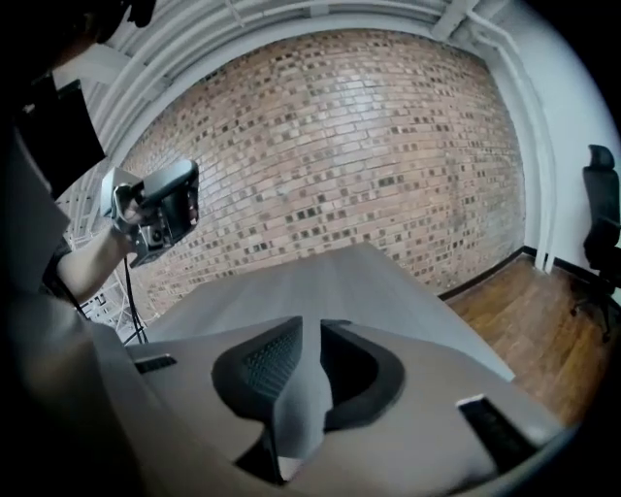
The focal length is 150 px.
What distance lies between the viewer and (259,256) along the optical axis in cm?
97.3

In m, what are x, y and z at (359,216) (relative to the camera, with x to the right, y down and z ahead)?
(0.289, -0.171, 0.855)

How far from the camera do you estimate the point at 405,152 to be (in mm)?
723

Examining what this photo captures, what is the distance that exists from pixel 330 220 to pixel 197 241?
1028 mm

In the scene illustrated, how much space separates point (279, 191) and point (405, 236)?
84.6 centimetres

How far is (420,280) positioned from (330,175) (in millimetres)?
982

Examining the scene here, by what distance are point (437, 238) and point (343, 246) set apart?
26.95 inches

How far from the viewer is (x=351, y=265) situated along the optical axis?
585 mm

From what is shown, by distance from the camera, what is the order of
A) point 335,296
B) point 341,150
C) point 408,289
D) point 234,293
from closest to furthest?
point 408,289 → point 335,296 → point 234,293 → point 341,150

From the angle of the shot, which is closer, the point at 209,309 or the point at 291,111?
the point at 209,309

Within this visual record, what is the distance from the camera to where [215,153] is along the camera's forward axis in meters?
0.793

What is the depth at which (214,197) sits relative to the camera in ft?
2.889

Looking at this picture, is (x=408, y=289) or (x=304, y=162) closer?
(x=408, y=289)

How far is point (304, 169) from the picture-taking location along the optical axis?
80.1cm

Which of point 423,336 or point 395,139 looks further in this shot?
point 395,139

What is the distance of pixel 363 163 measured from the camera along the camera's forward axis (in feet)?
2.516

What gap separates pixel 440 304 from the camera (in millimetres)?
255

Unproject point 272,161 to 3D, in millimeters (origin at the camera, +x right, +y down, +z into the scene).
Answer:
(-238, -504, 797)

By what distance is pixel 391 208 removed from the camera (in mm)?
824

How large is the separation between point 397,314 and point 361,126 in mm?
960

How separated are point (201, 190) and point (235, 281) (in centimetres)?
69.8

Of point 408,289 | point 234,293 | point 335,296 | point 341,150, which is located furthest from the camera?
point 341,150

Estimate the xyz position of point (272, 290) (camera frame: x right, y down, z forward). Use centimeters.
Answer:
(-16.1, 18.5, 57.0)
